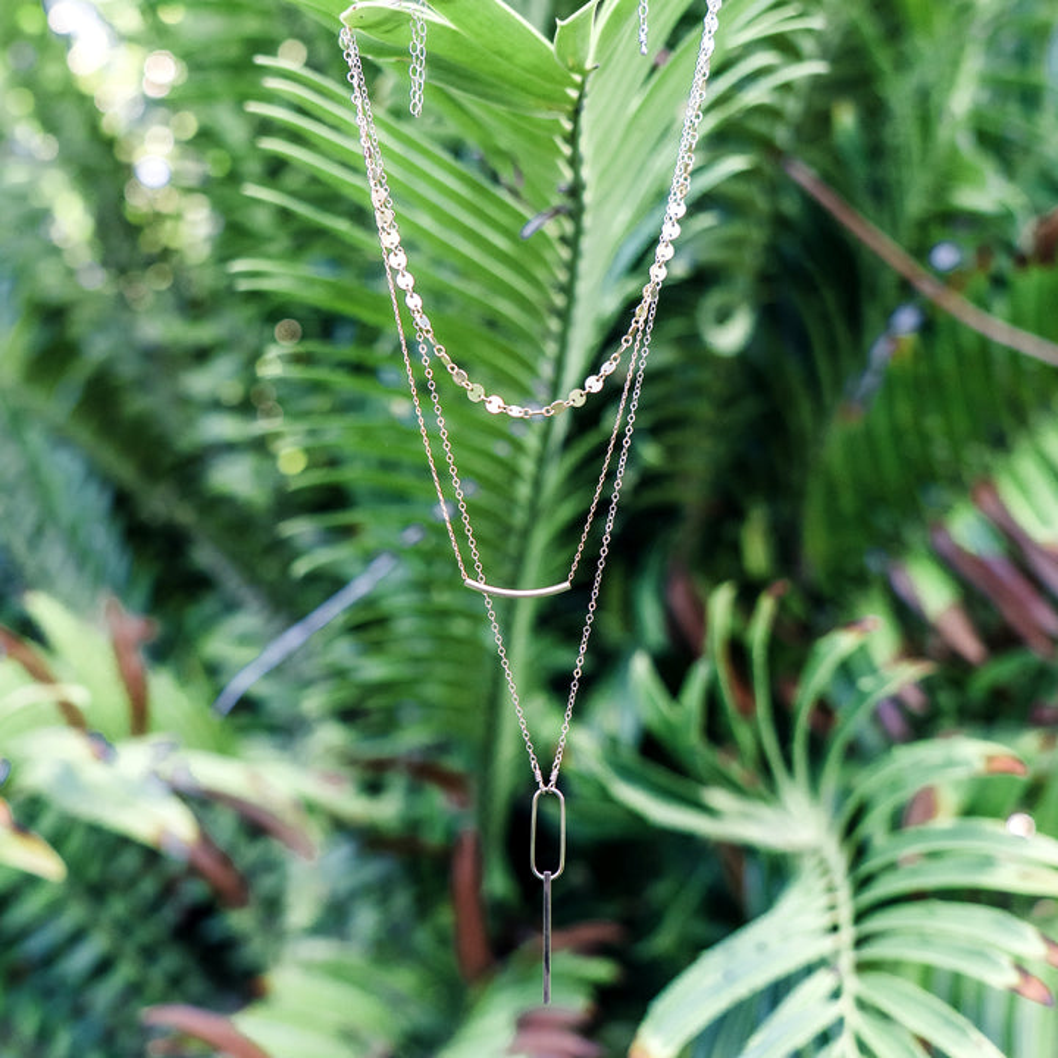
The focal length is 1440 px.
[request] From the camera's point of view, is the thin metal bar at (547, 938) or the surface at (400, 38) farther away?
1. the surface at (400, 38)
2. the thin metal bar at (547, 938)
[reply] 2
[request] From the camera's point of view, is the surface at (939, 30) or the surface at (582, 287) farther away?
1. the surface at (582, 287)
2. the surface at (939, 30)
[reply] 2
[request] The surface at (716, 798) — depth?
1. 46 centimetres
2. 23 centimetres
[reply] 1
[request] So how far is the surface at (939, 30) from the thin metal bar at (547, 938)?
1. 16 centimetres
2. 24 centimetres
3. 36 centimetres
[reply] 3
